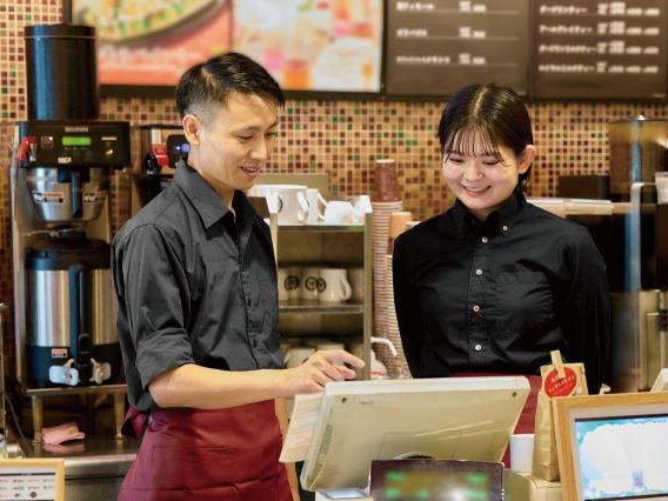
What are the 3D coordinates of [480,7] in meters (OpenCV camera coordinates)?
(0.60, -0.99, 4.85)

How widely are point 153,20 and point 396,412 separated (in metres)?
2.91

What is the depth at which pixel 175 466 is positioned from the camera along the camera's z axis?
2.34 m

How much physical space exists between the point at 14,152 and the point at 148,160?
0.45m

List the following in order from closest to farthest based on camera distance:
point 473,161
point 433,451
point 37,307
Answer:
point 433,451
point 473,161
point 37,307

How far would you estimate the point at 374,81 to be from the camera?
481 cm

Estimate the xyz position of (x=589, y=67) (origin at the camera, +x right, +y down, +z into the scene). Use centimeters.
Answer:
(108, -77, 501)

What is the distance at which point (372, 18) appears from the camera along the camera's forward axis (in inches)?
188

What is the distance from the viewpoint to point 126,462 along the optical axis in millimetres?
3854

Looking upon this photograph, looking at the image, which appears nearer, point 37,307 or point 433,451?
point 433,451

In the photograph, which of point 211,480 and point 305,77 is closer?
point 211,480

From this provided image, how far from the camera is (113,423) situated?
421 centimetres

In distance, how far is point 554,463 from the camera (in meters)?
2.22

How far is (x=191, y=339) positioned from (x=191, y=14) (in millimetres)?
2596

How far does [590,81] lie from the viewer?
5.02 m

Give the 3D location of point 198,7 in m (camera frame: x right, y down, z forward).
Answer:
(-0.53, -0.94, 4.61)

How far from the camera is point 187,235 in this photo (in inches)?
90.5

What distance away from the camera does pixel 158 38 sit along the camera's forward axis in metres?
4.58

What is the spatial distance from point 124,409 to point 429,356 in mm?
1646

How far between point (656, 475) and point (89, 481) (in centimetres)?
217

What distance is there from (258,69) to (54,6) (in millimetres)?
2323

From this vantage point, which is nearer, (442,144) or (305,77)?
(442,144)

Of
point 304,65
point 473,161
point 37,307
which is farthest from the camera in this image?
point 304,65
